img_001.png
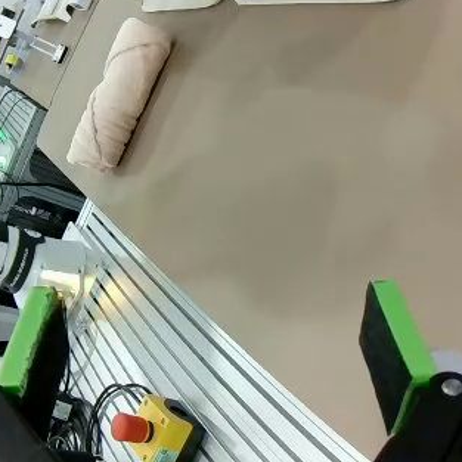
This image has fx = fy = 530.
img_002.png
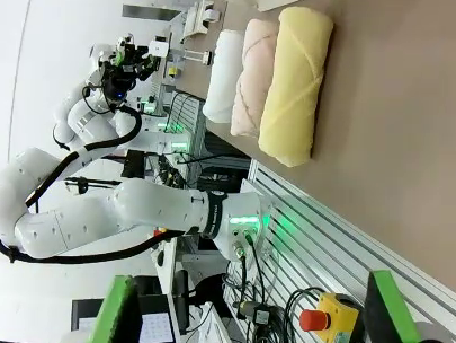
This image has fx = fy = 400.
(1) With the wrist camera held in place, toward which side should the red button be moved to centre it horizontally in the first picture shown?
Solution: right
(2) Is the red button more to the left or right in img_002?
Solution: right
